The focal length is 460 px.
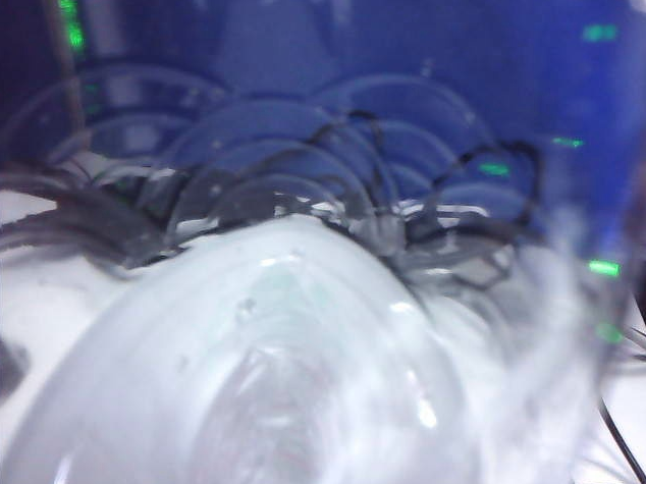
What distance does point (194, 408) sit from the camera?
184mm

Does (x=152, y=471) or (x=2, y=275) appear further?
(x=2, y=275)

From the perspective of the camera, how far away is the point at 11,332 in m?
0.215

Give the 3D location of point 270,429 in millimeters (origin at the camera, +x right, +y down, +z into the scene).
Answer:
(-20, 73, 181)

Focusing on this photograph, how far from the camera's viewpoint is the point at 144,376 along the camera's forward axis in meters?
0.193

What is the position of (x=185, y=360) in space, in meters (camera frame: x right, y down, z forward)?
(-0.060, 0.052, 0.203)

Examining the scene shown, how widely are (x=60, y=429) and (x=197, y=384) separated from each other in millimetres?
51

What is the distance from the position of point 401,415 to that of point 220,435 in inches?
2.87

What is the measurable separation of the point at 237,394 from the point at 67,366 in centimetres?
7.6

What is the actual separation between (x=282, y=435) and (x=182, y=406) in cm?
4.1

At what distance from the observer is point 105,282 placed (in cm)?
24.7

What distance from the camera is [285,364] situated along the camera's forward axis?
202mm

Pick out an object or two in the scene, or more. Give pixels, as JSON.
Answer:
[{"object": "clear ribbed bottle", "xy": [301, 355]}]

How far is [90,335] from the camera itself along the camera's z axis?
216mm

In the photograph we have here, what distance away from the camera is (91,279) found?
9.77 inches

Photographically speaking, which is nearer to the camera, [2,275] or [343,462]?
[343,462]

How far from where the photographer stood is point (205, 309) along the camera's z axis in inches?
8.91

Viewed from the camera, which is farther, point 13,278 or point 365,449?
point 13,278
